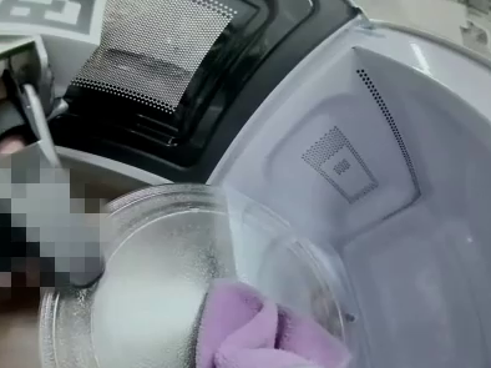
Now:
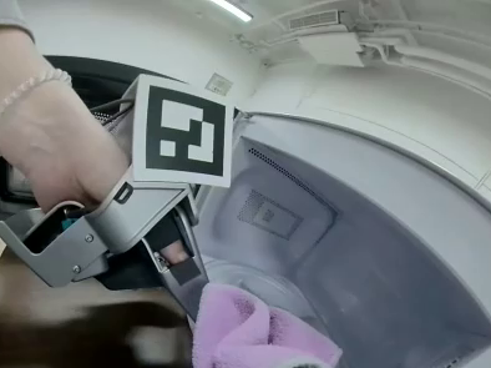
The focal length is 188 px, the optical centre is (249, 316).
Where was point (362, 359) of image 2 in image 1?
out of view
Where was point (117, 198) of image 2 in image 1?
moved
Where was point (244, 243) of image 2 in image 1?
[300, 193]
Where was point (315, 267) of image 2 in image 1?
[371, 246]
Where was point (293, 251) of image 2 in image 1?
[351, 219]
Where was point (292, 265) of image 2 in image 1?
[344, 236]
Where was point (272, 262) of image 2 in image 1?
[324, 225]
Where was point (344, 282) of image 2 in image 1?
[401, 277]
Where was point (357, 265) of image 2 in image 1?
[423, 263]
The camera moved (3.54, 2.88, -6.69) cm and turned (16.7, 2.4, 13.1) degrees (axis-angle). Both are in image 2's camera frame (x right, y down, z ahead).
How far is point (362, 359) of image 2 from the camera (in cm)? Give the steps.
Match in image 1: out of view, so can't triangulate
Estimated depth ~ 30.8 cm
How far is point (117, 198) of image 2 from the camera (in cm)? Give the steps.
Match in image 1: it moved, so can't triangulate
Estimated depth ~ 7.8 cm
